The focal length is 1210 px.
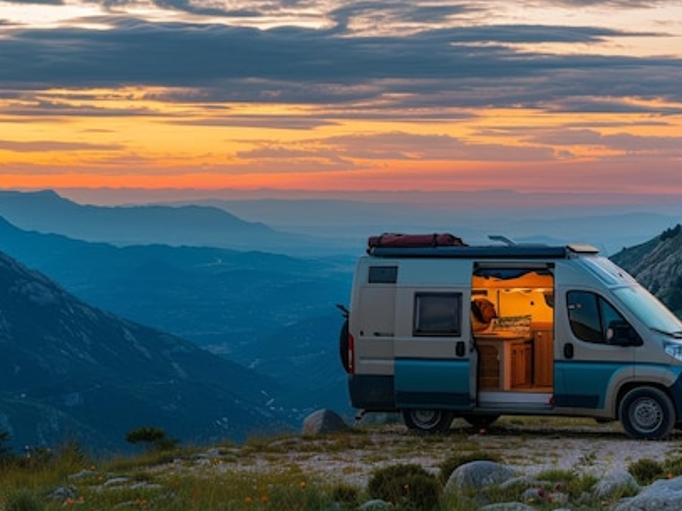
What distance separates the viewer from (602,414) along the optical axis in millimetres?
20872

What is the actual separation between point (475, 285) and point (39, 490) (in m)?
9.83

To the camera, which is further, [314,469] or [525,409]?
[525,409]

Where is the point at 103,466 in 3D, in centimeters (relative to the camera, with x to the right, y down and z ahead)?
(-380, 337, 1929)

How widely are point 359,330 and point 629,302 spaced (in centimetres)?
479

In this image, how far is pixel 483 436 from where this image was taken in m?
21.7

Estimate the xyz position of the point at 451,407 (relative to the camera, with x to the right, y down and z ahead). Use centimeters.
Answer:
(197, 272, 2157)

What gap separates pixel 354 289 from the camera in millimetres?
22123

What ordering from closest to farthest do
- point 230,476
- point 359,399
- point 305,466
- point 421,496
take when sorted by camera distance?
1. point 421,496
2. point 230,476
3. point 305,466
4. point 359,399

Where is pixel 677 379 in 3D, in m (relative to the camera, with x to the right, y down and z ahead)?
(5.64, 2.08, 20.33)

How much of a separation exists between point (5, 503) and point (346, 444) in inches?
299

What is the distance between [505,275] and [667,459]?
7090 mm

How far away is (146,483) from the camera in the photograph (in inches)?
660

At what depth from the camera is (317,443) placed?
70.7 ft

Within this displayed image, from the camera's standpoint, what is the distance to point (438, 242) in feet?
73.9

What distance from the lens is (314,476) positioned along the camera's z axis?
16.3 meters

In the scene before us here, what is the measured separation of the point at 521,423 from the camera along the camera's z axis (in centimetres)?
2411

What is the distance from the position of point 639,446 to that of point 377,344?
5.04 m

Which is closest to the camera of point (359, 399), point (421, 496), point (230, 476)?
point (421, 496)

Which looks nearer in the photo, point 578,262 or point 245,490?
point 245,490

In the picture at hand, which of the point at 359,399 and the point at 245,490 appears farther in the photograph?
the point at 359,399

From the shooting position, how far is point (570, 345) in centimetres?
2102

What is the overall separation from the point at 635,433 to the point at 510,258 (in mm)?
3716
